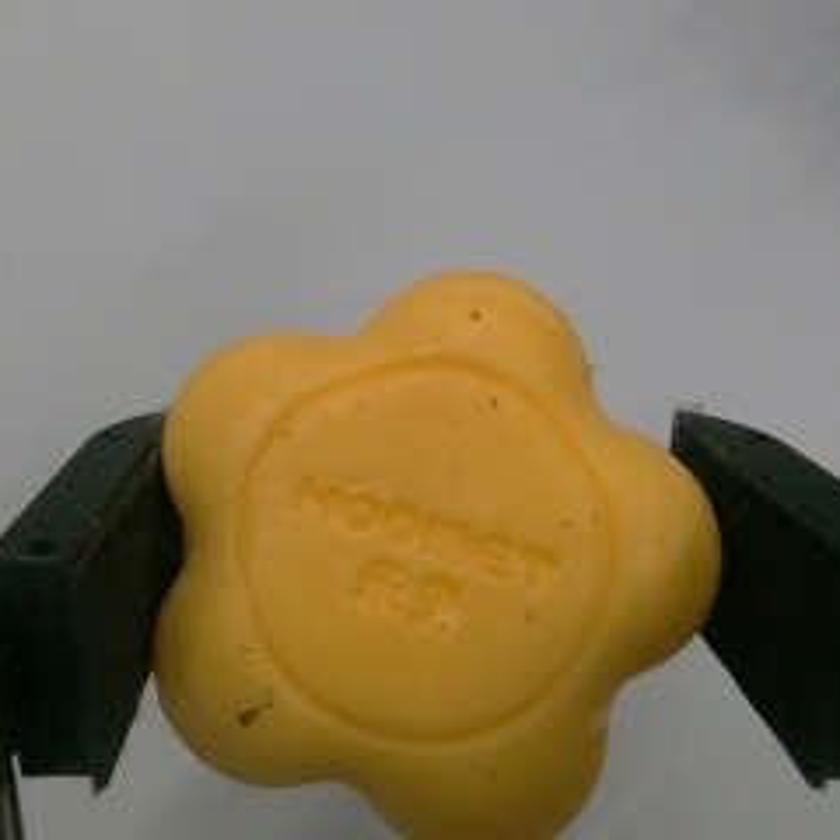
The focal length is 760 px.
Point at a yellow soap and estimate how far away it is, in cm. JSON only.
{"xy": [453, 565], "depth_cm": 7.2}
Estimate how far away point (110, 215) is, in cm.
23.9
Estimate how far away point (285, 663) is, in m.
0.072
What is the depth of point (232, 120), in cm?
25.7
